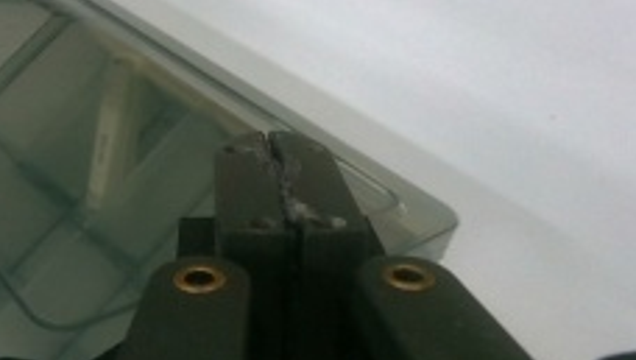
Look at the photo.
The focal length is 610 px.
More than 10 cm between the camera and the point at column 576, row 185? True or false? True
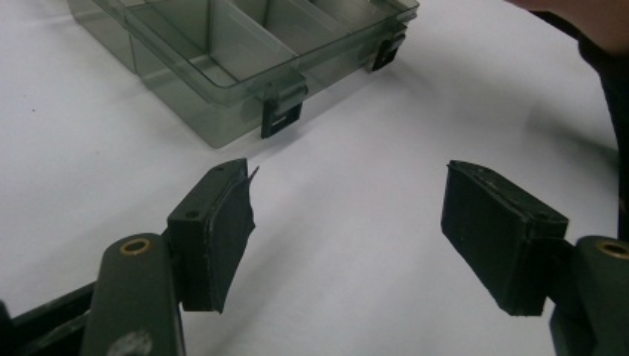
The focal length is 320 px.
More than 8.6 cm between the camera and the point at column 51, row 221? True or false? True
